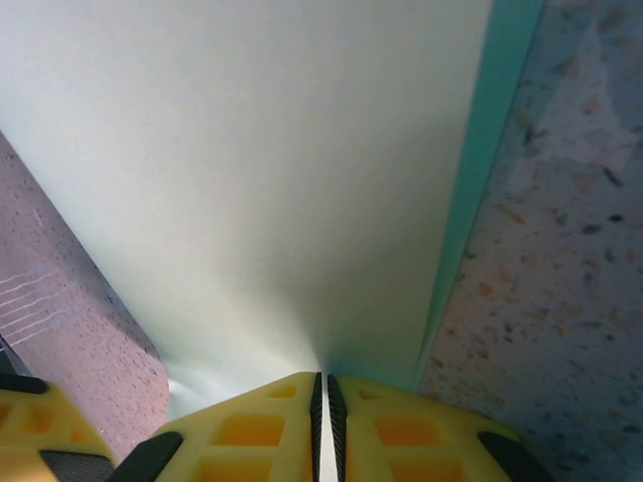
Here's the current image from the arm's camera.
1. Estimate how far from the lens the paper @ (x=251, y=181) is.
8.2 cm
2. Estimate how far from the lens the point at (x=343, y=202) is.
6.9 cm
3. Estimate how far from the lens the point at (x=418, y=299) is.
6.8 cm
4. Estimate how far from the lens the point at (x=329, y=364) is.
9.0 cm
